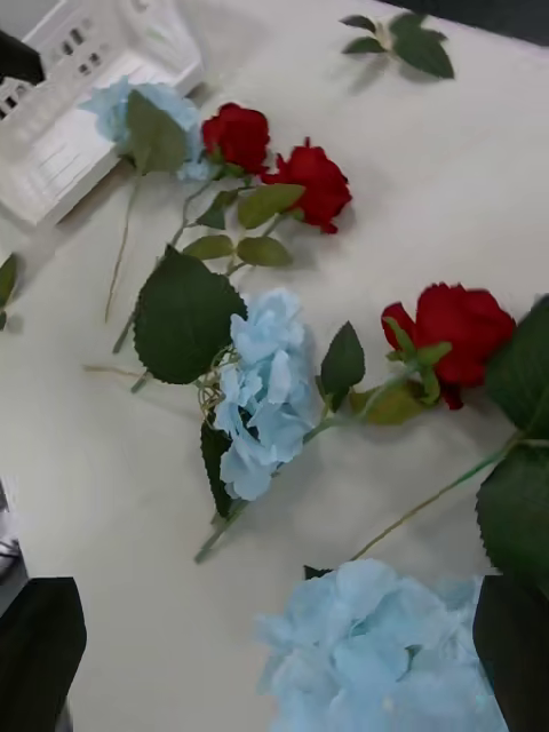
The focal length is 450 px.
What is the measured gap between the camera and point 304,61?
57.1cm

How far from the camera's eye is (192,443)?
0.43m

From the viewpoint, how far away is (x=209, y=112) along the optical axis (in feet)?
2.01

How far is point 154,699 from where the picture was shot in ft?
1.16

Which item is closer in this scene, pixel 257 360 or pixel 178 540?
pixel 257 360

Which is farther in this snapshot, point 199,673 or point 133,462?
point 133,462

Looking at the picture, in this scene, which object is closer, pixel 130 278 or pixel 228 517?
pixel 228 517

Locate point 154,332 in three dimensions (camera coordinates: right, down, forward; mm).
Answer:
(-83, -26, 328)

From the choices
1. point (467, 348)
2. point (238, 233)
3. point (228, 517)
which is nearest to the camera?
point (467, 348)

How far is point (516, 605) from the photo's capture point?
8.5 centimetres

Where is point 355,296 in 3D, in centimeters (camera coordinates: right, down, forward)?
(7.9, -6.5, 41.3)

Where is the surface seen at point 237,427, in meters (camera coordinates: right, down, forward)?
(-0.022, 0.042, 0.315)

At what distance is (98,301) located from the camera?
561 mm

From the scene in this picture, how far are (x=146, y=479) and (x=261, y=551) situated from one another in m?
0.14

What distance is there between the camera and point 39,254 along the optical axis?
656 mm

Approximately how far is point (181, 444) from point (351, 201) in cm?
29.6

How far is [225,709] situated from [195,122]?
0.57 metres

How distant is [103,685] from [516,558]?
0.35 metres

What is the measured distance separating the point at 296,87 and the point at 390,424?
0.45 m

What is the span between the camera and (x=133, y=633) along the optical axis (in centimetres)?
38.1

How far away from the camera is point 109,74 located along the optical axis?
756mm

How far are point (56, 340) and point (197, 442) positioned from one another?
26.8 cm

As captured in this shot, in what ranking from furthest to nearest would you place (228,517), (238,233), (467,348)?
(238,233), (228,517), (467,348)
